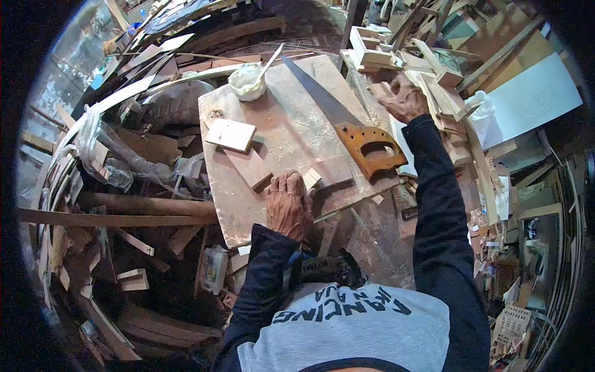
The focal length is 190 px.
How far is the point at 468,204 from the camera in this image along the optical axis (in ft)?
1.65

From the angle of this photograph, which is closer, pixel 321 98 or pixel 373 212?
pixel 321 98

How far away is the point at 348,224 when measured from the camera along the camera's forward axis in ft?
4.39

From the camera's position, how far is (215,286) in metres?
1.17

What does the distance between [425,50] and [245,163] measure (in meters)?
0.74

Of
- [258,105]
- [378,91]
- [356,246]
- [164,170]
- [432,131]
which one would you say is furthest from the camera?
[356,246]

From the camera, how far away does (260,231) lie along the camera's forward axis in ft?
1.08

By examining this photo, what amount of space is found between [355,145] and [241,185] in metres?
0.25

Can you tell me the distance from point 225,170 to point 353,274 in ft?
1.29

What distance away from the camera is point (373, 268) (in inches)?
50.90

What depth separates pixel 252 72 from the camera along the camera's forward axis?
40.2cm

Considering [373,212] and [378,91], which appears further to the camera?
[373,212]

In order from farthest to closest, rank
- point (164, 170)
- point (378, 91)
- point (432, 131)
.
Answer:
point (164, 170) → point (378, 91) → point (432, 131)

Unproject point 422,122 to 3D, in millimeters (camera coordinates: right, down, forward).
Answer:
(194, -119, 266)

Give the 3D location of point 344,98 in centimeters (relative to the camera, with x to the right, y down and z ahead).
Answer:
(9.0, -23.3, 42.5)

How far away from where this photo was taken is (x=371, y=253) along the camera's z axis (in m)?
1.32

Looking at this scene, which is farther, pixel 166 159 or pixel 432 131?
pixel 166 159

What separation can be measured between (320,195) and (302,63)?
38.5 cm

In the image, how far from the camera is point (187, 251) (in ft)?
3.48

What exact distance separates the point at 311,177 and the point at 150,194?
1.01 meters

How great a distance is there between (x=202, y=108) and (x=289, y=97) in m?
0.24

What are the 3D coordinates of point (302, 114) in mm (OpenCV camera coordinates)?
(-13, -182, 416)

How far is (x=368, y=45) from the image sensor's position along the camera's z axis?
44.1cm
